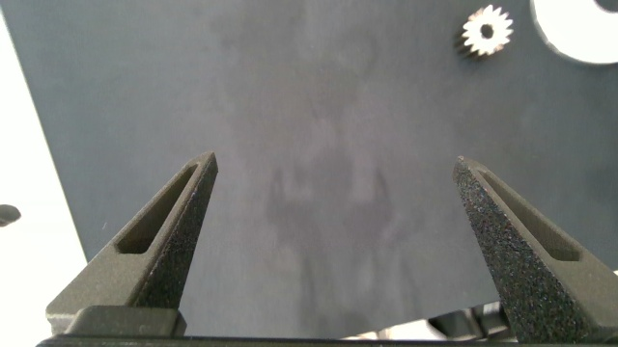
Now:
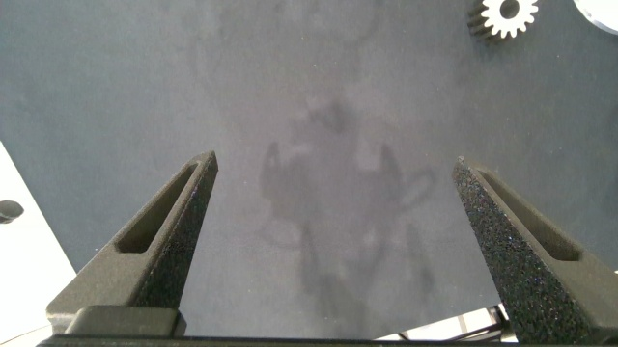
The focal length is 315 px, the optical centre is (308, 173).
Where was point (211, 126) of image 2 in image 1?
[225, 118]
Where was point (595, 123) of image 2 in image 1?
[565, 136]
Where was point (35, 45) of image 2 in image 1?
[80, 39]
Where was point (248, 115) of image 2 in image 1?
[259, 110]
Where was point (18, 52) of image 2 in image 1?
[65, 44]
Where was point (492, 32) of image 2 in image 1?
[472, 49]
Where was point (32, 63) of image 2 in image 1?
[75, 53]
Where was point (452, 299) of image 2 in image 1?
[439, 297]
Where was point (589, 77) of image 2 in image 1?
[557, 95]
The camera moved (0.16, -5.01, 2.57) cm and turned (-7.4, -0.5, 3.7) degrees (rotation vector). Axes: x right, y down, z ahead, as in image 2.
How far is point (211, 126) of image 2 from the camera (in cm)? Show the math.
In image 1: (225, 118)
Lens distortion: small
Without the rotation = (225, 118) rotated by (7.4, 0.5, -3.7) degrees = (221, 81)
Parallax in y = 81 − 126 = -45 px
Pixels from centre = 81 − 173 = -92 px
Depth = (focal length × move down − pixels from centre × move ahead) / parallax = (315 × (-5.01) − (-92) × 2.57) / (-45) = (-1578.15 − (-236.44)) / (-45) = -1341.71 / (-45) = 29.8 cm
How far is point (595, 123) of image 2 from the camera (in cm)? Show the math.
In image 1: (565, 136)
Lens distortion: small
Without the rotation = (565, 136) rotated by (7.4, 0.5, -3.7) degrees = (572, 76)
Parallax in y = 76 − 123 = -47 px
Pixels from centre = 76 − 173 = -97 px
Depth = (focal length × move down − pixels from centre × move ahead) / parallax = (315 × (-5.01) − (-97) × 2.57) / (-47) = (-1578.15 − (-249.29)) / (-47) = -1328.86 / (-47) = 28.3 cm
